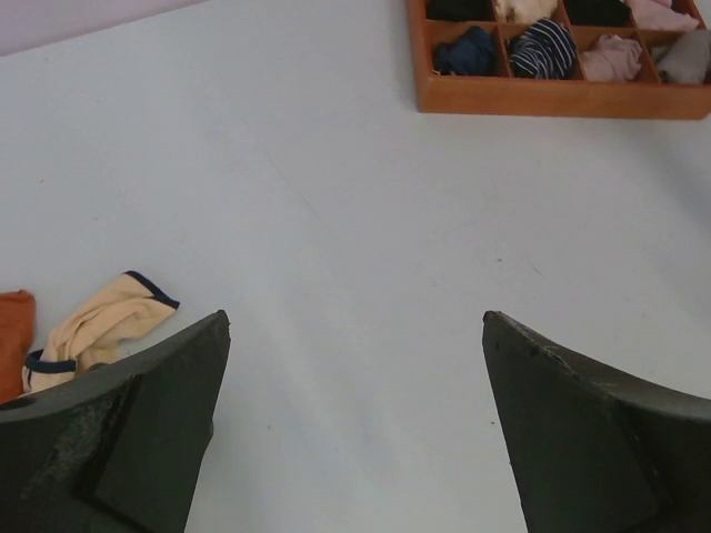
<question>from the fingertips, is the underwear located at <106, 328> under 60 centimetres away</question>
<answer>yep</answer>
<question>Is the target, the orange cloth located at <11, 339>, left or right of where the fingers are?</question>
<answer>left</answer>
